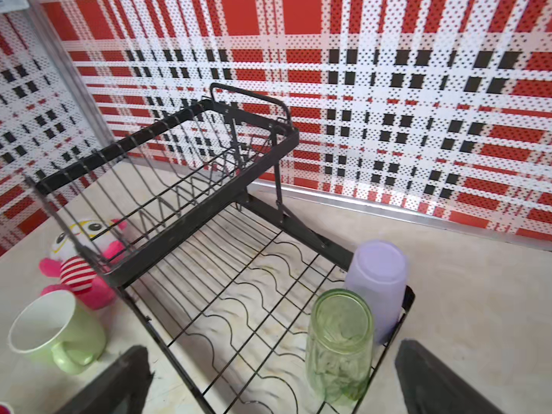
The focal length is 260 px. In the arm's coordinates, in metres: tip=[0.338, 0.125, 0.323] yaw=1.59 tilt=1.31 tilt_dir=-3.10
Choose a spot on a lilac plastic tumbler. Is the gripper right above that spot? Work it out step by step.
Lilac plastic tumbler: pixel (377, 273)
Going straight down, the gripper lands: below the picture
Gap right in the picture ≈ 0.107 m
Gap up in the picture ≈ 0.148 m
Picture right, in the arm's axes = (cos(yaw), sin(yaw)) = (cos(1.59), sin(1.59)) = (-0.019, 1.000)
Picture up, in the arm's axes = (-sin(yaw), cos(yaw)) = (-1.000, -0.019)
Move = gap right · picture right + gap up · picture up = 0.107 · (-0.019, 1.000) + 0.148 · (-1.000, -0.019) = (-0.150, 0.104) m
New position = tip + move = (0.338, 0.125) + (-0.150, 0.104) = (0.188, 0.229) m
Distance to move = √((-0.150)² + 0.104²) = 0.183 m
Lined up (within 0.02 m)? 0.183 ≥ 0.02, so no
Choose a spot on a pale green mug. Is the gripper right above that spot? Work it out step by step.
Pale green mug: pixel (57, 340)
Going straight down, the gripper lands: below the picture
Gap right in the picture ≈ -0.300 m
Gap up in the picture ≈ 0.113 m
Picture right, in the arm's axes = (cos(yaw), sin(yaw)) = (cos(1.59), sin(1.59)) = (-0.019, 1.000)
Picture up, in the arm's axes = (-sin(yaw), cos(yaw)) = (-1.000, -0.019)
Move = gap right · picture right + gap up · picture up = -0.300 · (-0.019, 1.000) + 0.113 · (-1.000, -0.019) = (-0.107, -0.302) m
New position = tip + move = (0.338, 0.125) + (-0.107, -0.302) = (0.231, -0.177) m
Distance to move = √((-0.107)² + (-0.302)²) = 0.320 m
Lined up (within 0.02 m)? 0.320 ≥ 0.02, so no
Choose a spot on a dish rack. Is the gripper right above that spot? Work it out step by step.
Dish rack: pixel (221, 265)
Going straight down, the gripper lands: below the picture
Gap right in the picture ≈ -0.125 m
Gap up in the picture ≈ 0.277 m
Picture right, in the arm's axes = (cos(yaw), sin(yaw)) = (cos(1.59), sin(1.59)) = (-0.019, 1.000)
Picture up, in the arm's axes = (-sin(yaw), cos(yaw)) = (-1.000, -0.019)
Move = gap right · picture right + gap up · picture up = -0.125 · (-0.019, 1.000) + 0.277 · (-1.000, -0.019) = (-0.275, -0.130) m
New position = tip + move = (0.338, 0.125) + (-0.275, -0.130) = (0.063, -0.005) m
Distance to move = √((-0.275)² + (-0.130)²) = 0.304 m
Lined up (within 0.02 m)? 0.304 ≥ 0.02, so no
